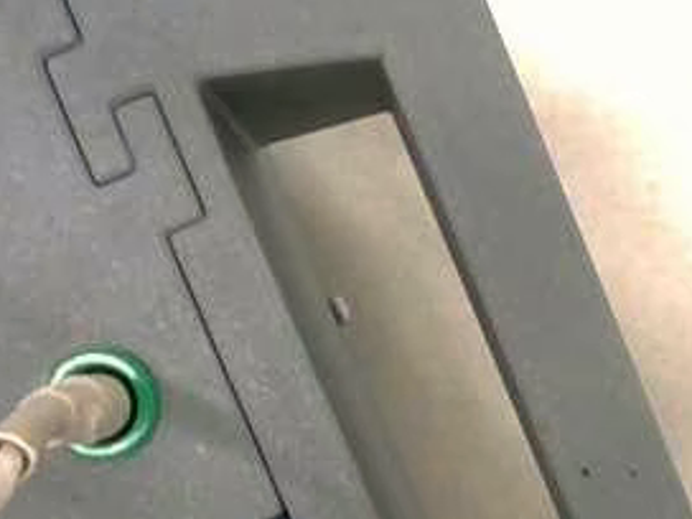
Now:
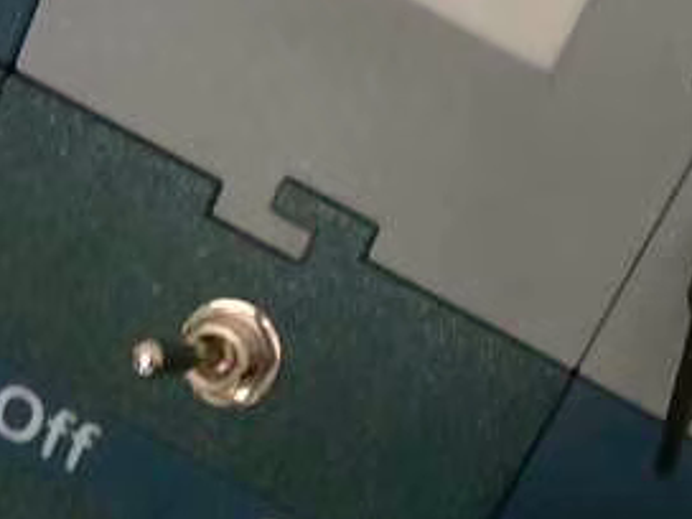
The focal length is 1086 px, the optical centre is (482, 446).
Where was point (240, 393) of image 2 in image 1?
out of view
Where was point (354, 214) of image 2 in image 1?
out of view
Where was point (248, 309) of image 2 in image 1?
out of view
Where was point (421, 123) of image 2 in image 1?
out of view
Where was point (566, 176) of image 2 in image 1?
out of view
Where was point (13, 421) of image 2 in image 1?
out of view
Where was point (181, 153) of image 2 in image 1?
out of view
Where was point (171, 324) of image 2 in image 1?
out of view
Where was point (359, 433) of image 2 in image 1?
out of view
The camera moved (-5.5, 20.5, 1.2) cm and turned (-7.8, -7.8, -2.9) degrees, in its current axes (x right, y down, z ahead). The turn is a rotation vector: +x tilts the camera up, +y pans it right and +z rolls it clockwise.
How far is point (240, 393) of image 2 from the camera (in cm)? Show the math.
In image 1: out of view, so can't triangulate
Depth ≈ 17.3 cm
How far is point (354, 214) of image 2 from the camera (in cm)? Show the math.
In image 1: out of view, so can't triangulate
Depth ≈ 16.9 cm
